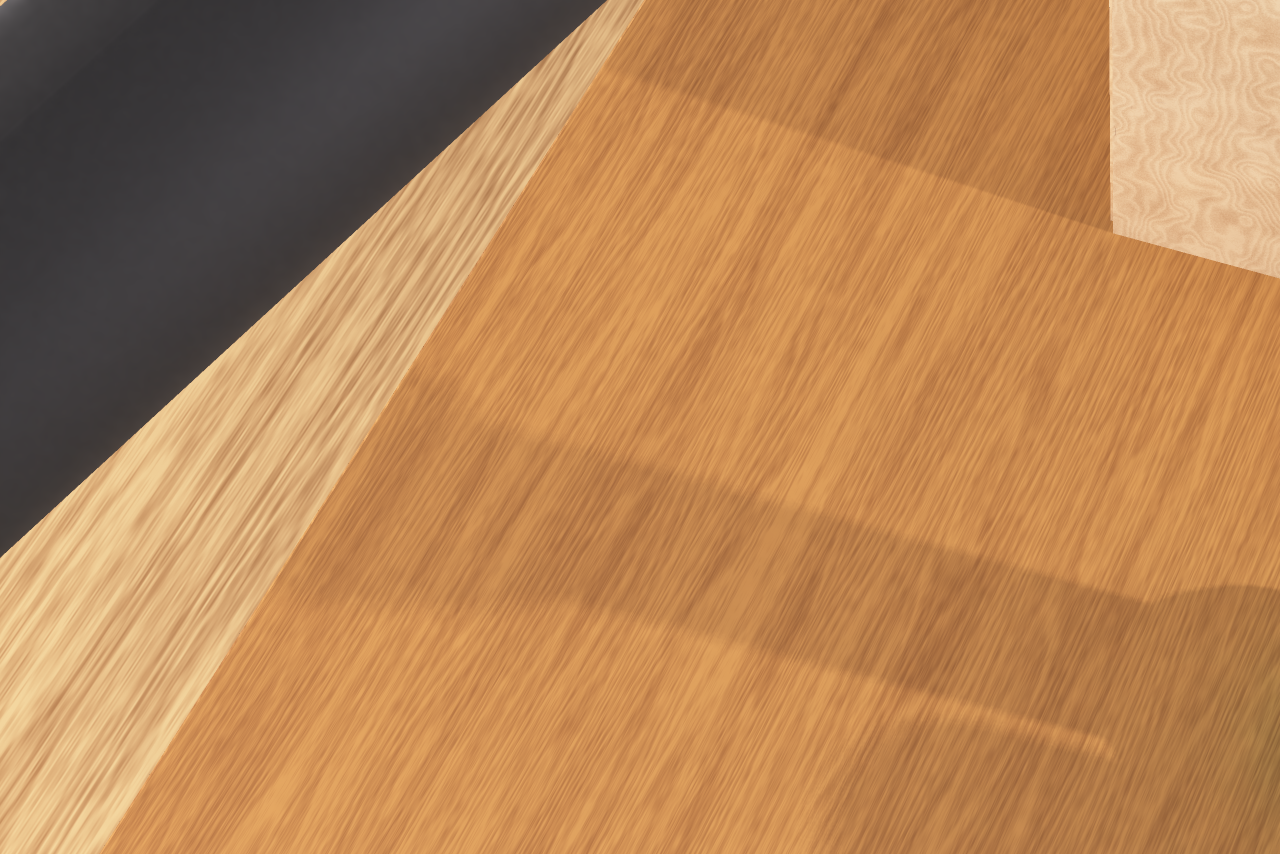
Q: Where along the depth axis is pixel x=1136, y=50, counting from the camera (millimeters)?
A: 1012mm
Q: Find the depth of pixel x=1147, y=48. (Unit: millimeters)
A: 1008mm
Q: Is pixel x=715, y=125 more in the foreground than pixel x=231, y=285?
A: No
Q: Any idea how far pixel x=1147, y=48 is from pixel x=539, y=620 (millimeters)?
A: 323mm
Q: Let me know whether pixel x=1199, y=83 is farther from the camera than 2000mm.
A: No
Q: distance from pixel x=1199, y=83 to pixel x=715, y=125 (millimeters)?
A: 245mm
